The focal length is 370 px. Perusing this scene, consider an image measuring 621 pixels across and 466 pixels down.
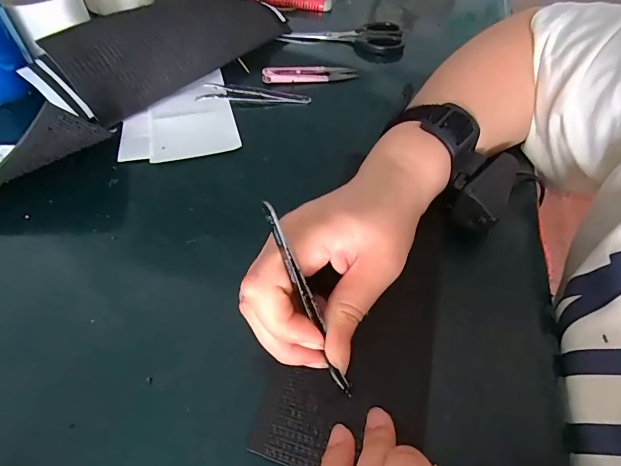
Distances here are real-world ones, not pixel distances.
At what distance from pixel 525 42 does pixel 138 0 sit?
455 millimetres

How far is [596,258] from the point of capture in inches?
8.82

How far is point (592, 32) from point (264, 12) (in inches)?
13.17

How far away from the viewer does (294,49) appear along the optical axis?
45.9 cm

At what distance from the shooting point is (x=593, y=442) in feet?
0.644

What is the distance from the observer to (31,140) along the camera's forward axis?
0.877 ft

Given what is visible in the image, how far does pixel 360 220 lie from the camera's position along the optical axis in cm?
19.3

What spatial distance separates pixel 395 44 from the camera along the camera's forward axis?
1.432 ft

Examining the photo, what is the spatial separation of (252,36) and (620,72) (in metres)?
0.360

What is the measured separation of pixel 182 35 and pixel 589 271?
0.463m

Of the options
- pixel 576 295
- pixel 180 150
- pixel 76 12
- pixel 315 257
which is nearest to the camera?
pixel 315 257

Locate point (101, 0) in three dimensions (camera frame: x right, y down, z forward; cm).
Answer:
(-26.0, -28.8, 46.0)

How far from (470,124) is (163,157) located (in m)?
0.243

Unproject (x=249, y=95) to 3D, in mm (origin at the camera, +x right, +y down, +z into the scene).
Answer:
(-62, -139, 375)

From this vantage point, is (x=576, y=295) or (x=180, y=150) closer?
(x=576, y=295)

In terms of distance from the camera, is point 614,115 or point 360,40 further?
point 360,40

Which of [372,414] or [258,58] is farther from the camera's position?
[258,58]

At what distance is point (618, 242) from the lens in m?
0.212

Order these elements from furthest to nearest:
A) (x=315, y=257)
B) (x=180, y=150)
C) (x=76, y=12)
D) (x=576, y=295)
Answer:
1. (x=76, y=12)
2. (x=180, y=150)
3. (x=576, y=295)
4. (x=315, y=257)

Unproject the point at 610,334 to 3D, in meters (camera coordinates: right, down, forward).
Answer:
(0.168, 0.057, 0.207)

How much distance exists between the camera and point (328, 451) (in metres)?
0.174

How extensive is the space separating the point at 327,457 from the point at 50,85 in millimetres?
391

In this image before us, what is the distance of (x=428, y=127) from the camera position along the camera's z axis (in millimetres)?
248
